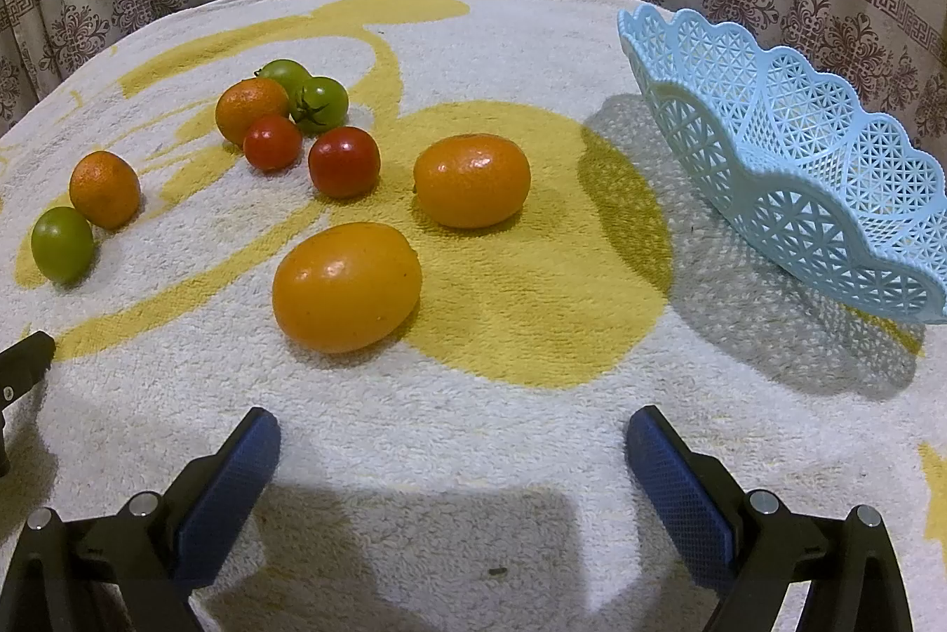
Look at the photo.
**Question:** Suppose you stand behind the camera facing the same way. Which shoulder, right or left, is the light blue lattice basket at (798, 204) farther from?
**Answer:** left

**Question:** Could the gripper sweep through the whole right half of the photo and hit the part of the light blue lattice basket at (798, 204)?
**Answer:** yes

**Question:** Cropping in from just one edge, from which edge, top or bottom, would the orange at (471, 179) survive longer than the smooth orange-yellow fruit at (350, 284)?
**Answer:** bottom

